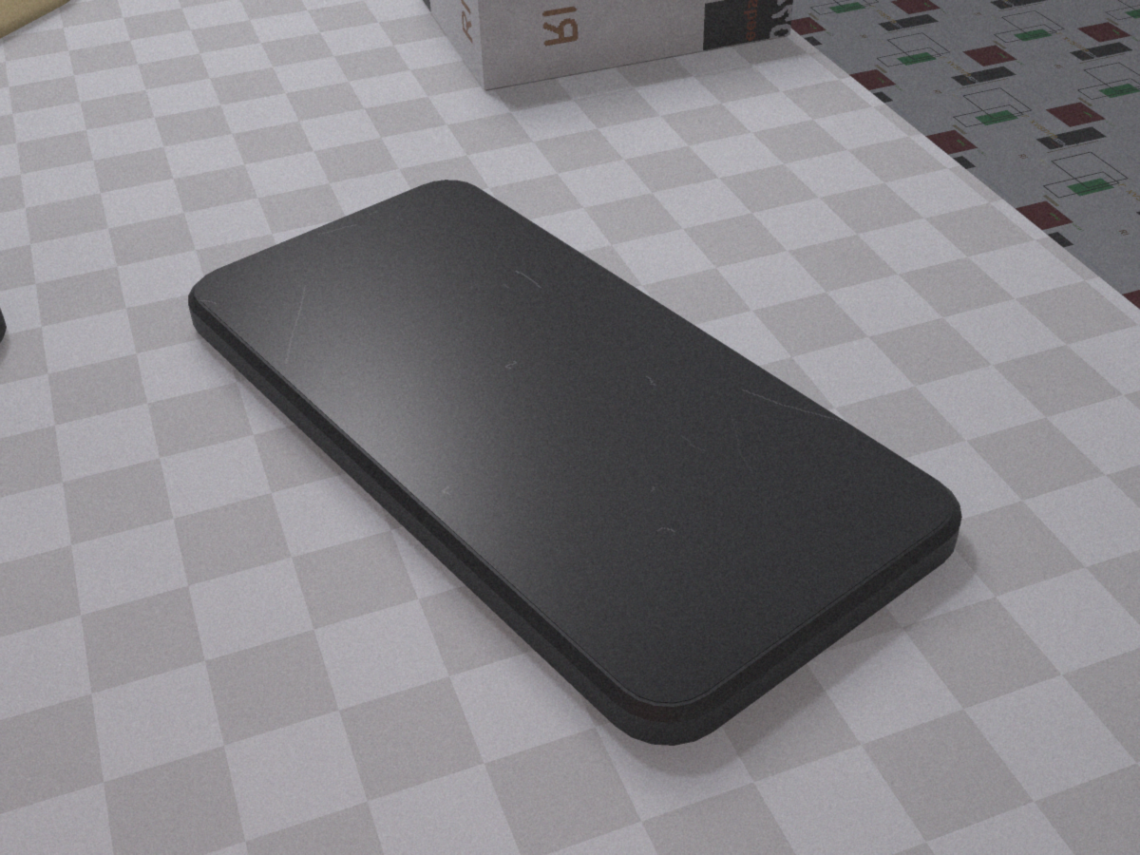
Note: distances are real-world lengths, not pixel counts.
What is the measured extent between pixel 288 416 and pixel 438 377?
0.091 ft

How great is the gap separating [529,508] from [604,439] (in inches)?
0.80

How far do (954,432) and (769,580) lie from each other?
0.057 metres

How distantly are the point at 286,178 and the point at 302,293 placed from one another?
61 mm

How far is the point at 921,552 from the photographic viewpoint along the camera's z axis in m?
0.204

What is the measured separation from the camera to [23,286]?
0.278 m

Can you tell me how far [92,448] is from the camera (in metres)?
0.238

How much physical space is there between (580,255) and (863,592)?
0.099m

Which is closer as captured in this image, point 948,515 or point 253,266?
point 948,515

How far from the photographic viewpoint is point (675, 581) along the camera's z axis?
199 millimetres

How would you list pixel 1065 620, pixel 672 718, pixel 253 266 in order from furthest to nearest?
pixel 253 266 → pixel 1065 620 → pixel 672 718

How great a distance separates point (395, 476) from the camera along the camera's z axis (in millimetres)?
218

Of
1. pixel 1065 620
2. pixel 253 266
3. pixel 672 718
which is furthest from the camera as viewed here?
pixel 253 266

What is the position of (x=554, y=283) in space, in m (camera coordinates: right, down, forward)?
(-0.003, -0.028, 0.259)

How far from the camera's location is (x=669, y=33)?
1.140 ft

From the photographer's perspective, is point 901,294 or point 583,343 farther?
point 901,294

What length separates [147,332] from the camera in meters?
0.265

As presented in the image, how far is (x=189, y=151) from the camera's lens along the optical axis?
12.62 inches

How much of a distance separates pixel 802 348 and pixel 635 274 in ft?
0.132

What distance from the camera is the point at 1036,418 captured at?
0.238m

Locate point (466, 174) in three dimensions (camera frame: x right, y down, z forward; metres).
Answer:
(-0.024, -0.058, 0.309)

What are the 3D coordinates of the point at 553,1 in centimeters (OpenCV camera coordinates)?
(-0.4, -10.4, 33.1)

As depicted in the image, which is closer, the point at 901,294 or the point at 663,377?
the point at 663,377
